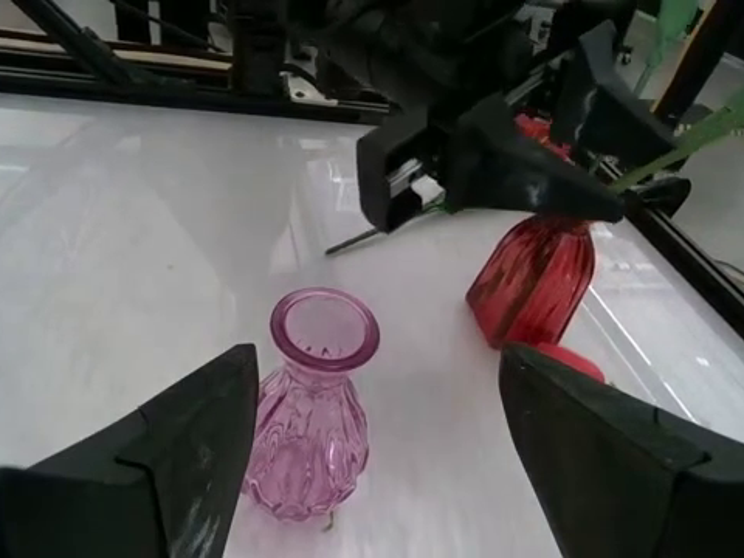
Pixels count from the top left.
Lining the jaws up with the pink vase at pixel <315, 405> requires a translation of 1 in to the left and 2 in down.
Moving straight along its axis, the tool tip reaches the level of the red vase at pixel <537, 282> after 8 in.
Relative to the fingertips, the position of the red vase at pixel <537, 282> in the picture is higher.
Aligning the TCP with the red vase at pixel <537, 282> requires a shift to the right.
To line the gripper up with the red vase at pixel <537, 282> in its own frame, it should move 4 in to the right and 2 in down.
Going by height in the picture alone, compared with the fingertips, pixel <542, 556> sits lower.
